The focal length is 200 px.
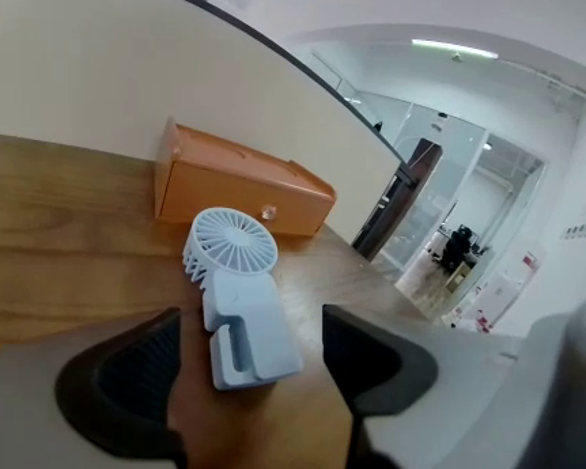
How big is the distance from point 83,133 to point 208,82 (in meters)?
0.206

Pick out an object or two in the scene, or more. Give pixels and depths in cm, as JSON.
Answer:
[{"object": "pale-blue plastic handheld fan", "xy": [235, 302], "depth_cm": 11.3}]

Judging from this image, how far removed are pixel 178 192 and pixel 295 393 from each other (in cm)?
18.5

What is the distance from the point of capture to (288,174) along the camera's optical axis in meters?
0.298

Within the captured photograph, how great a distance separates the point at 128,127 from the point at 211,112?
133mm

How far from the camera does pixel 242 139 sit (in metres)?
0.339

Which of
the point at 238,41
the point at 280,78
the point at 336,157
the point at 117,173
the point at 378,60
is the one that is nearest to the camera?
the point at 117,173

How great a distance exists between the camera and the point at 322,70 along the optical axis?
2833 mm

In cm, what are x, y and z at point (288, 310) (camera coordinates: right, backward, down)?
(-0.2, -17.3, 6.5)

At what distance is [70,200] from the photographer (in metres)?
0.118

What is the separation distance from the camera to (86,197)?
13.3 centimetres

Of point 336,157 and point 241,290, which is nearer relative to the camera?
point 241,290

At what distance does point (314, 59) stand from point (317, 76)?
11.053ft

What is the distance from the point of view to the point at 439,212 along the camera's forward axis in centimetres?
269.3

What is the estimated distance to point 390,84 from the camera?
277.4 centimetres

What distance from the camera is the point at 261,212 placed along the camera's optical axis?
23.9 centimetres

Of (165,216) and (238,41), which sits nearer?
(165,216)

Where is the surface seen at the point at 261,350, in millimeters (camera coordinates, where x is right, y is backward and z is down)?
(-15, -99, 60)
